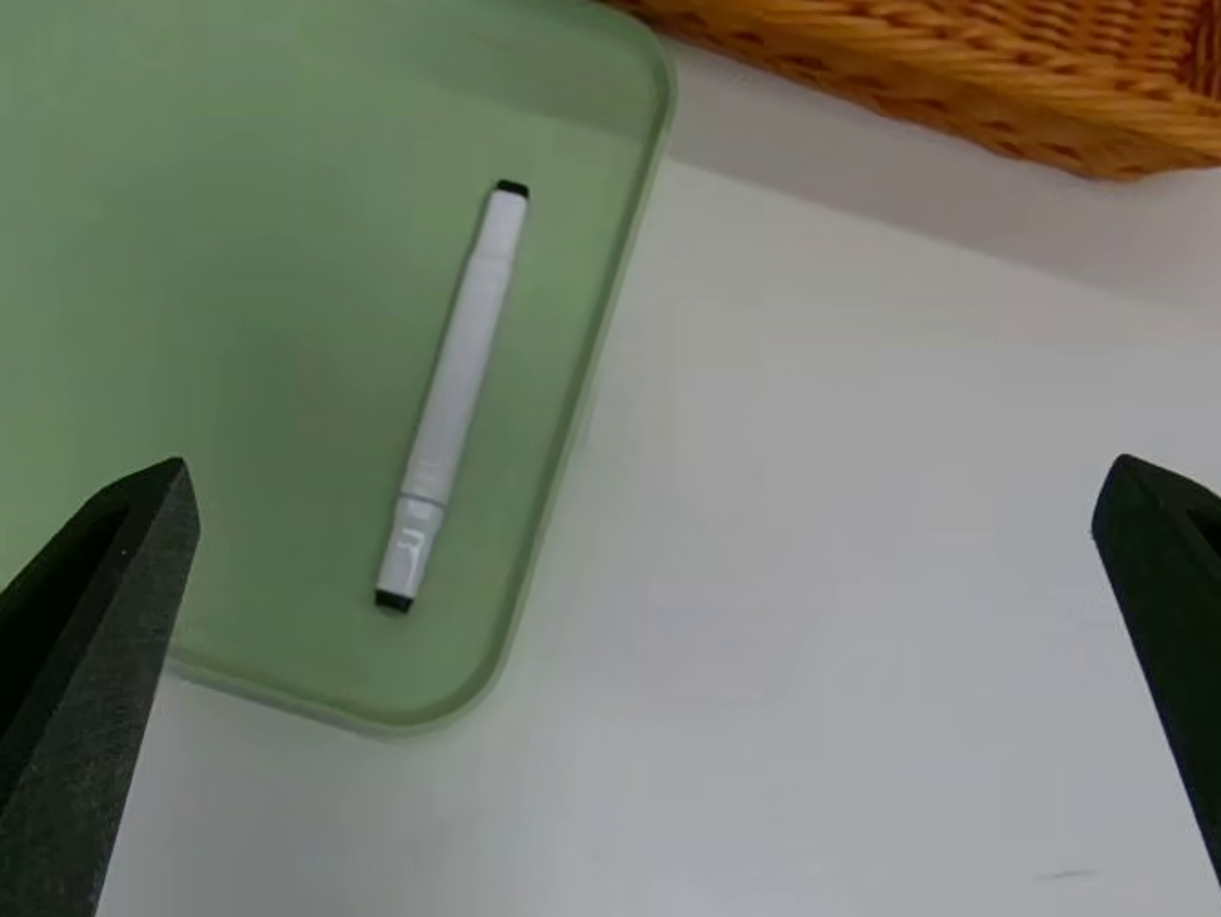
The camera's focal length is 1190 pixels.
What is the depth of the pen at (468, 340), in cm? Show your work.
Actual size ≈ 15.2 cm
Opposite edges: (390, 607), (515, 184)
Apparent size = sqrt((515 - 390)^2 + (607 - 184)^2) = 441 px
Depth = focal length * actual size / apparent size = 1190 * 15.2 / 441 = 41.0 cm
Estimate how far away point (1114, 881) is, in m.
0.39
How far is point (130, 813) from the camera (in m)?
0.38
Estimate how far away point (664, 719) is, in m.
0.39
